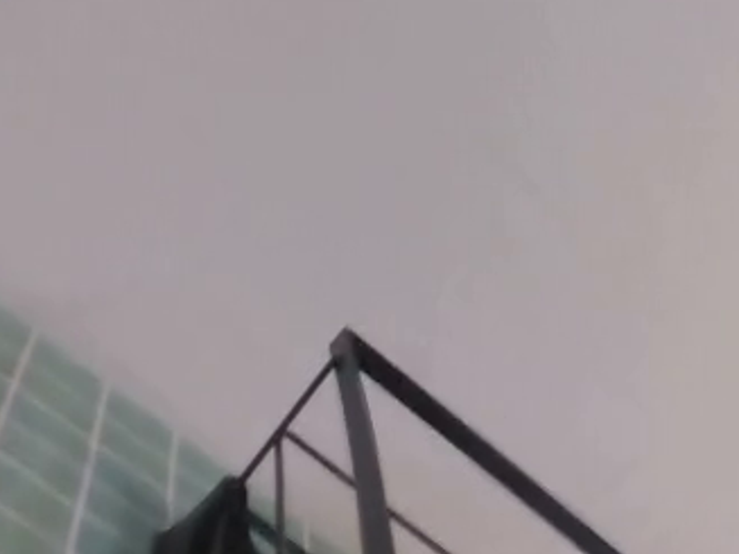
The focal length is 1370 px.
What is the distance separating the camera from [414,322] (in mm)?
675

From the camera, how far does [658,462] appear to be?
71.2cm

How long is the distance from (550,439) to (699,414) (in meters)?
0.079

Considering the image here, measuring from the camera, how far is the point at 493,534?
2.335 feet

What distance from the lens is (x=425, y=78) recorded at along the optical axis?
24.68 inches

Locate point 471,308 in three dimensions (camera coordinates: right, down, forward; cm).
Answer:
(5.0, 1.6, 67.4)

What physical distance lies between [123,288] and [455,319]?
159mm

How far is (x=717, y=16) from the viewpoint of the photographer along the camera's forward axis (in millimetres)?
620

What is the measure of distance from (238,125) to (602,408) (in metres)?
0.235

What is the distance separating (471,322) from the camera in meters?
0.676

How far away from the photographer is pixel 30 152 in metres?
0.635

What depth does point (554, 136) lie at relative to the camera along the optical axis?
640 mm

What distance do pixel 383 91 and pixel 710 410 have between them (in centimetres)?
24.2

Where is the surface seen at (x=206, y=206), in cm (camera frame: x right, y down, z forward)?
(-7.6, -3.3, 64.8)

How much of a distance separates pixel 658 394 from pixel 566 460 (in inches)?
2.33

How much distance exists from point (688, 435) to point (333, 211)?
0.223 metres

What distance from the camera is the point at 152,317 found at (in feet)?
2.194

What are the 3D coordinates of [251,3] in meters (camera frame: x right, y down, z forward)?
(-0.052, -0.122, 0.611)
